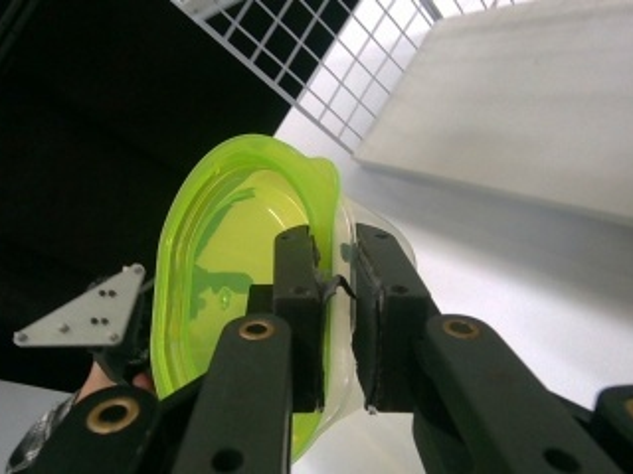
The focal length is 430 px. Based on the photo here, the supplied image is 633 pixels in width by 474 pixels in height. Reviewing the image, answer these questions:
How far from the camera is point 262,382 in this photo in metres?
0.06

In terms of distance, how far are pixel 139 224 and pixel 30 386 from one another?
561 millimetres

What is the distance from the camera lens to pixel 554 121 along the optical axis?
0.868ft

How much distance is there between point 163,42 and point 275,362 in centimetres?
123.3

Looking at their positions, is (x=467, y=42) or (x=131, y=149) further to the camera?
(x=131, y=149)

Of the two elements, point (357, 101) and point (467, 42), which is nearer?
point (467, 42)

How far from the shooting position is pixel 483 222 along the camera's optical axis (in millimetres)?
284

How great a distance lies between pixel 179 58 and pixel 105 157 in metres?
0.33

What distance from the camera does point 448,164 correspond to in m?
0.31

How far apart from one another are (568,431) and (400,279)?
0.130 ft

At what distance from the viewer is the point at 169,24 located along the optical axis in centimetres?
109.8

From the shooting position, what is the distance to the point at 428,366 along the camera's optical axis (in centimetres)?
7.2

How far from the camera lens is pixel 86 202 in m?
1.14

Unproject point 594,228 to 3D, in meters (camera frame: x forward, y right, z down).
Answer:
(0.235, 0.147, -0.005)

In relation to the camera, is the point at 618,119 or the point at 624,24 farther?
the point at 624,24

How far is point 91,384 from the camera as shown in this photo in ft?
1.04

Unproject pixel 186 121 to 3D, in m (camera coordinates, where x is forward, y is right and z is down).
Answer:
(1.213, -0.373, -0.332)
